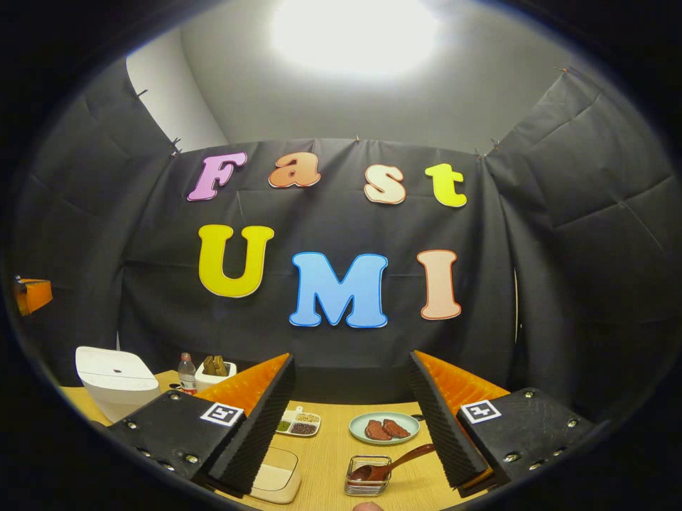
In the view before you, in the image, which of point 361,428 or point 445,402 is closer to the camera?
point 445,402

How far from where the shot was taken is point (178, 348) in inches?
28.24

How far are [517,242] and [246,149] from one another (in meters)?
1.482

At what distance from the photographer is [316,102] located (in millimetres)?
1975

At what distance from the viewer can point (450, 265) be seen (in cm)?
86.7

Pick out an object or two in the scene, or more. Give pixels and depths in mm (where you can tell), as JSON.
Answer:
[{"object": "bottle", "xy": [186, 372], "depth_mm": 487}, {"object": "wire chopstick holder", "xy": [366, 485]}]

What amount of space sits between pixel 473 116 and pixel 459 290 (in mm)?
2363

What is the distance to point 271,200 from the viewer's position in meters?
0.953

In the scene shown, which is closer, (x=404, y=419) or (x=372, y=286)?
(x=404, y=419)

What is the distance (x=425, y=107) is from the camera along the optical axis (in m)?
1.820

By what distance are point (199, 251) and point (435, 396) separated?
101.0 centimetres

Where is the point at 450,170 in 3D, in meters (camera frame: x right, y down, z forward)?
(0.585, -0.526, 1.047)

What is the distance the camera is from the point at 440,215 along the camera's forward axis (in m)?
0.955

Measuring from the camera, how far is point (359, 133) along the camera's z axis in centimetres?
242.6

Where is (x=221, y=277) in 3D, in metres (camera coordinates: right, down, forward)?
(-0.487, 0.097, 0.827)

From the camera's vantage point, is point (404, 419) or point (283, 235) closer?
point (404, 419)

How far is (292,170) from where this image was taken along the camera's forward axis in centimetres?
101.4

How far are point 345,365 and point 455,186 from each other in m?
1.071
